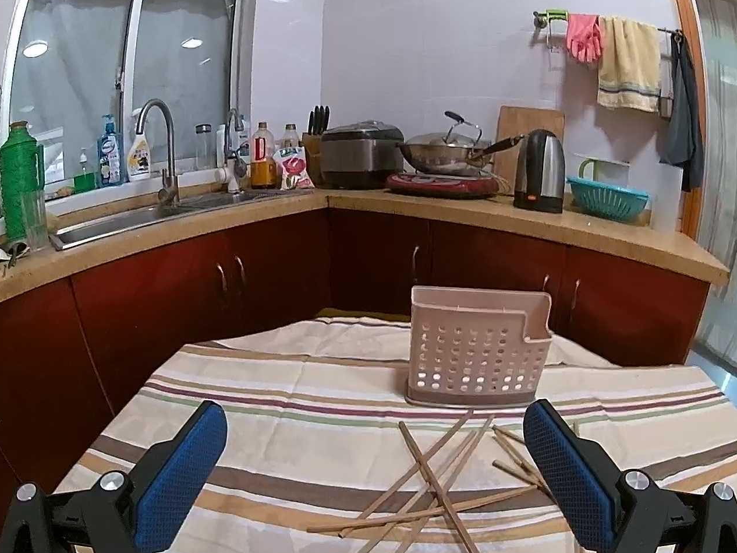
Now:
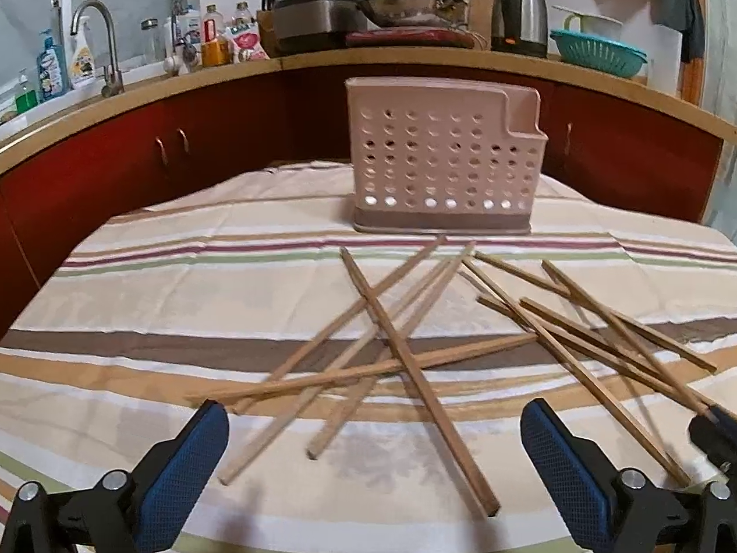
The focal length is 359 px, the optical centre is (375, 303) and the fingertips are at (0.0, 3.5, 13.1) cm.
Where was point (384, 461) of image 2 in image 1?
out of view
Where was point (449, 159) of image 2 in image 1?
[481, 360]
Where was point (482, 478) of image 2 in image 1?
out of view
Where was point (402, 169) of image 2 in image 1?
[446, 366]
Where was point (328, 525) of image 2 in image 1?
out of view
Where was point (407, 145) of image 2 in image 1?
[452, 350]
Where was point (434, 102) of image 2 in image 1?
[474, 321]
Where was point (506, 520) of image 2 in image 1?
out of view
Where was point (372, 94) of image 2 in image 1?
[431, 313]
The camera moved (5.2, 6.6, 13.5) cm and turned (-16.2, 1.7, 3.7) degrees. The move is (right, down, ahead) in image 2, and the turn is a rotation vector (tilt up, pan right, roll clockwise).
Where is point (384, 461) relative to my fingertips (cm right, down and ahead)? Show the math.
Match in image 1: out of view, so can't triangulate
Depth by eye ≈ 17.0 cm
Right of the camera ≈ 0.5 cm
Down from the camera ≈ 8.0 cm
Offset = (right, down, depth) - fingertips = (0.5, 8.0, 17.0) - (0.0, 3.5, 13.1) = (0.5, 4.5, 3.9) cm
Would the fingertips close on that exact spot? no
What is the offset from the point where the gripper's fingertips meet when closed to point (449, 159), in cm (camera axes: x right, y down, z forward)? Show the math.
Match in image 1: (481, 360)
Lens distortion: too large to triangulate
Depth by eye ≈ 29.3 cm
Right of the camera ≈ 6.6 cm
Down from the camera ≈ -12.7 cm
Offset = (right, down, depth) - fingertips = (6.6, -12.7, 29.3) - (0.0, 3.5, 13.1) = (6.6, -16.2, 16.2) cm
Would the fingertips close on that exact spot? no
